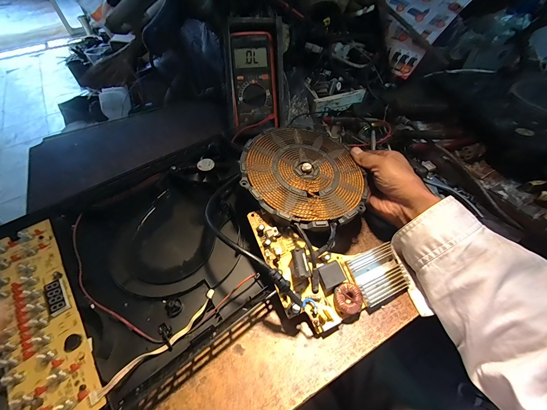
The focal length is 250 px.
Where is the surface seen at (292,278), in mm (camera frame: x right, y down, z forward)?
(22, 88, 301)

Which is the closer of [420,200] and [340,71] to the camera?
[420,200]

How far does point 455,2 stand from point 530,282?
2.270 feet

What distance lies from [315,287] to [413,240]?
0.135 m

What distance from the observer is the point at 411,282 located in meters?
0.331

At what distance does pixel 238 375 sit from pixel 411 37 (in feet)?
2.447

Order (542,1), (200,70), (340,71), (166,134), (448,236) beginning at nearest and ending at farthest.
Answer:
(448,236) → (166,134) → (340,71) → (542,1) → (200,70)

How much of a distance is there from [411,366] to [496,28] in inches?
43.54

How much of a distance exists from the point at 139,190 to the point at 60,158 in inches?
8.81

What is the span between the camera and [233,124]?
495 millimetres

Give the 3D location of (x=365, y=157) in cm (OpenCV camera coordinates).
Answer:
(13.6, -7.1, 37.1)

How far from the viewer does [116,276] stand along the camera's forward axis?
0.327 m

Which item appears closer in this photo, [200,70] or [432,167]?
[432,167]

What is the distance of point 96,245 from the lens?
36.4 cm

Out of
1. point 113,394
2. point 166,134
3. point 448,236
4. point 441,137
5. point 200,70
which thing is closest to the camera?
point 113,394

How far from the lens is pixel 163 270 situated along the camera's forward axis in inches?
13.07

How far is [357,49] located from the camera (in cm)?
62.2

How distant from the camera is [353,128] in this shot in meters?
0.557

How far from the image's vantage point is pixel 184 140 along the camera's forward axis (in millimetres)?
541

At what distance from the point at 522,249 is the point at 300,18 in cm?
60.7

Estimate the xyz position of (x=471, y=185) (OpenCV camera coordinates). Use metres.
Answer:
(0.338, -0.034, 0.427)

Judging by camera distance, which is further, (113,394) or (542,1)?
(542,1)

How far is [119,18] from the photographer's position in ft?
4.287
